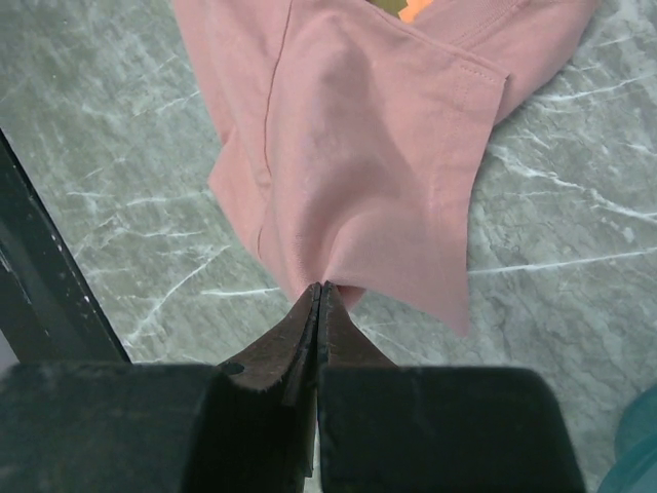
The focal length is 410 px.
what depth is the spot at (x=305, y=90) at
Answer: roughly 22.8 centimetres
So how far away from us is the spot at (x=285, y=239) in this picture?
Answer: roughly 21.4 centimetres
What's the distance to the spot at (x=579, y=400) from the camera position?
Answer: roughly 25.9 centimetres
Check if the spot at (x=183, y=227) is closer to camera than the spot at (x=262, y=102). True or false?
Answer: false
